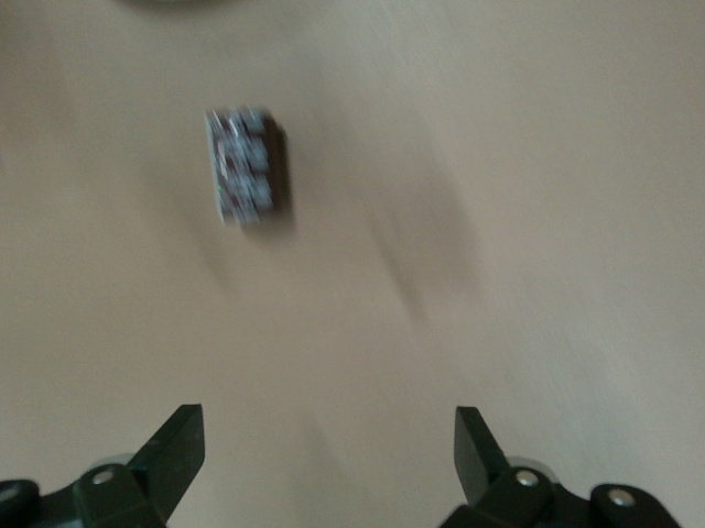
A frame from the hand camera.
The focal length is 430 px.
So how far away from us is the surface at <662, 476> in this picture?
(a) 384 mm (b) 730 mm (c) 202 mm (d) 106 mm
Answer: c
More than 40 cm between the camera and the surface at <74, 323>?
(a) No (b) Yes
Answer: a
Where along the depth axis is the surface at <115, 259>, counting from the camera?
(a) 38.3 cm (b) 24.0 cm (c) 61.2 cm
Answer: b
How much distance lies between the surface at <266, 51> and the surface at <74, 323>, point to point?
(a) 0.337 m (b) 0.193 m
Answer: b
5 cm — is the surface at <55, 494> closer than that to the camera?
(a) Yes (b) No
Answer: b
